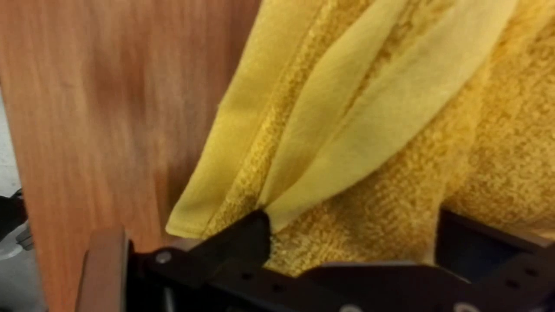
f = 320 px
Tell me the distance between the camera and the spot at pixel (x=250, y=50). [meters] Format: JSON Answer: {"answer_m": 0.110}
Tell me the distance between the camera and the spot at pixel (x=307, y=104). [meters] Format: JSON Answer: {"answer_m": 0.112}
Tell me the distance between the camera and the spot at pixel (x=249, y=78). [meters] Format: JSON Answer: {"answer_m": 0.113}
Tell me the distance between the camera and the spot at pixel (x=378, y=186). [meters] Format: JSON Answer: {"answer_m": 0.117}
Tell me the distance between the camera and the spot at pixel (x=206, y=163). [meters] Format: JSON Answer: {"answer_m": 0.124}
